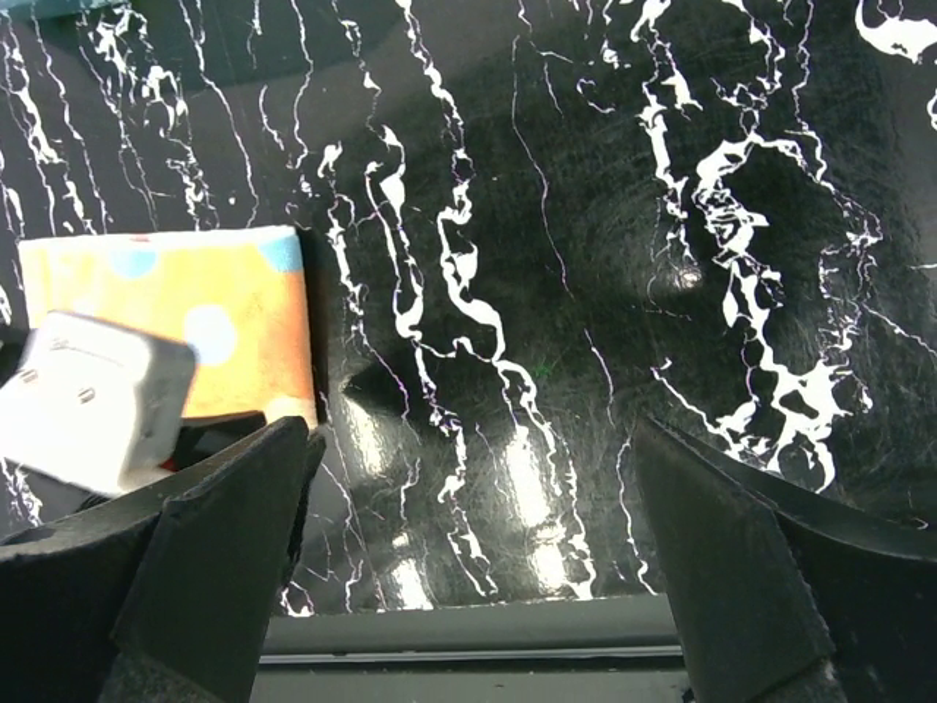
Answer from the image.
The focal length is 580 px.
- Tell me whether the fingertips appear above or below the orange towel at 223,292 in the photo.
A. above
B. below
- B
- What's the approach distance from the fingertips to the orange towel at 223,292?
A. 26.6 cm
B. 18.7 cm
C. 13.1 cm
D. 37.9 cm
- B
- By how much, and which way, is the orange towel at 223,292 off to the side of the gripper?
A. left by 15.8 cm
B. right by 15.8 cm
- A
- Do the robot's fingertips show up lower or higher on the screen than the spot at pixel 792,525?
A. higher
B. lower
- A
